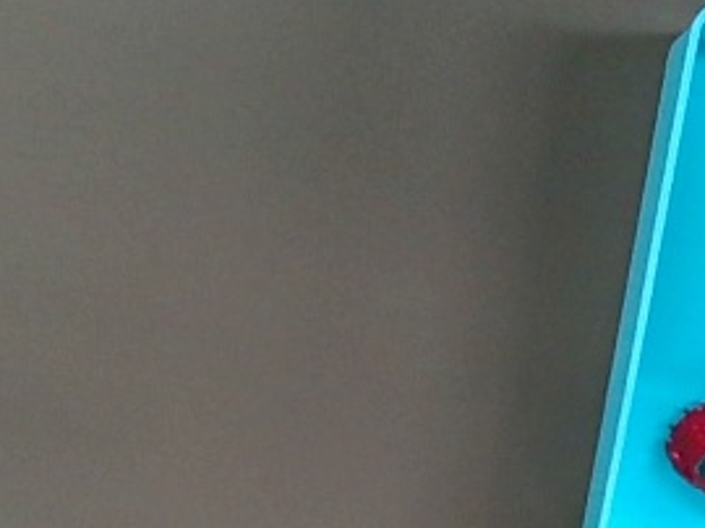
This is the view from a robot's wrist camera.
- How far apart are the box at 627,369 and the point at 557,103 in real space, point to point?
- My estimate is 12.4 cm.
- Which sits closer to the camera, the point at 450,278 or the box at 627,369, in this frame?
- It looks like the box at 627,369 is nearer.
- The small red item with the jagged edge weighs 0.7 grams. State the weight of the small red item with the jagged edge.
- The small red item weighs 0.7 grams.
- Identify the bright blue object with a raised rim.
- It looks like a shallow plastic tray.
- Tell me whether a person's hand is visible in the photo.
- No, there is no hand in view.
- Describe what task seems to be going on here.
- It may be putting a small red item into a blue tray or taking it out, but no action is clearly visible.
